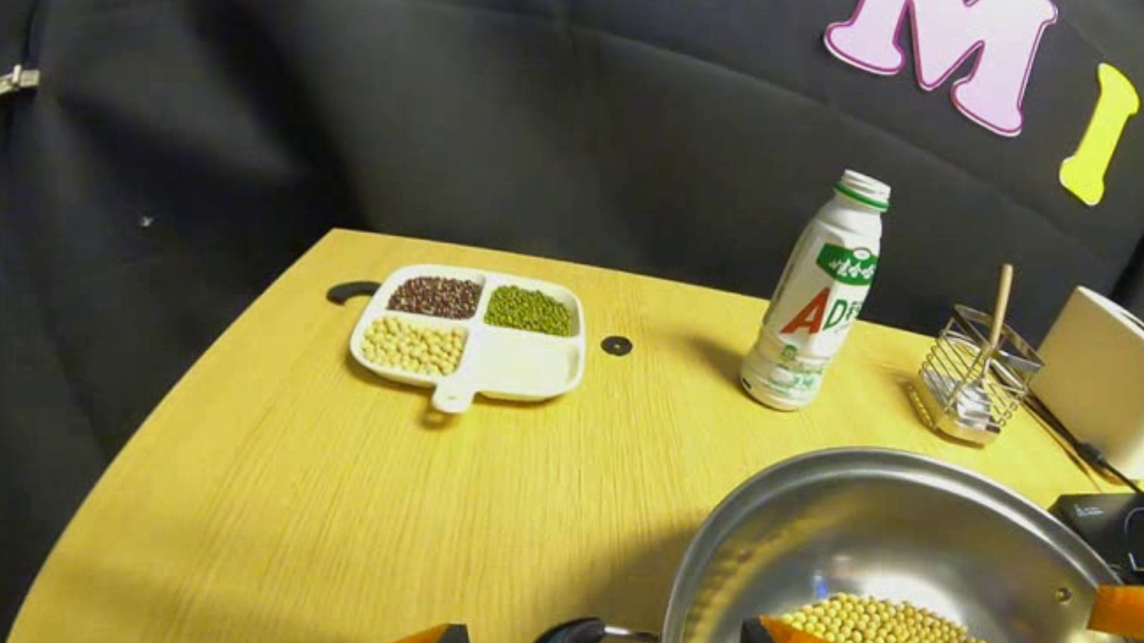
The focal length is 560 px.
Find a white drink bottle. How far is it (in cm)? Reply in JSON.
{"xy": [838, 247], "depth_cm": 35.7}
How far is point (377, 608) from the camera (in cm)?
20.8
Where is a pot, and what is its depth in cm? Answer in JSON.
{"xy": [854, 520], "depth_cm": 26.2}
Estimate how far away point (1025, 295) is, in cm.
75.5
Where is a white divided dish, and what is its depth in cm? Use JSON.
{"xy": [518, 362], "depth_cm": 37.4}
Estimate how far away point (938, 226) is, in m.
0.670
